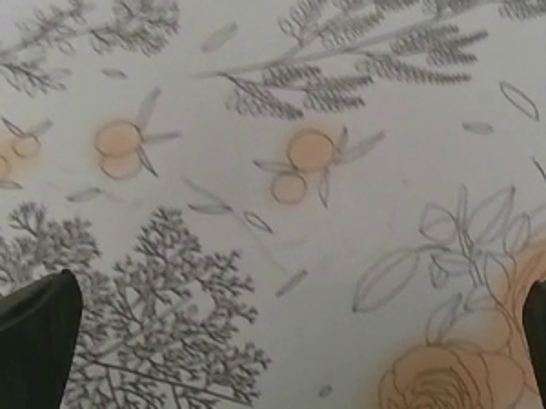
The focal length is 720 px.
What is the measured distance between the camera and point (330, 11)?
0.188 meters

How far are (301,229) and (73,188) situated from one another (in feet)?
0.184

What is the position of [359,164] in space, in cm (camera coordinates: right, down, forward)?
(2.2, -1.0, 17.7)

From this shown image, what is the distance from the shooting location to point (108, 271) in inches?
6.72

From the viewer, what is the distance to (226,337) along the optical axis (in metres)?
0.167

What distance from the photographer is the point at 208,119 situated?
180 mm

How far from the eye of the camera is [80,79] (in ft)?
0.601

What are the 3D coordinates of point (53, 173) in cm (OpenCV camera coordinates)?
(-5.3, -0.8, 17.7)

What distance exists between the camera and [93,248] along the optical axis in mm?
172

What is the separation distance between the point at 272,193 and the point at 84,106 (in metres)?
0.052

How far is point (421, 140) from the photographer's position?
17.9cm

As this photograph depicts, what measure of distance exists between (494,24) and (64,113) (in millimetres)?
113

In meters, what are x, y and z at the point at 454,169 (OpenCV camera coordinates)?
(0.045, -0.009, 0.177)

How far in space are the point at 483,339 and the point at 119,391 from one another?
0.279 feet

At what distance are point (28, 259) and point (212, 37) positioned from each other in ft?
0.235

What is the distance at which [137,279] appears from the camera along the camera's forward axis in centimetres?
17.0

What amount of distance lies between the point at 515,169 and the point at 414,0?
0.173ft

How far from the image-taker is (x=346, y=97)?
0.596 ft
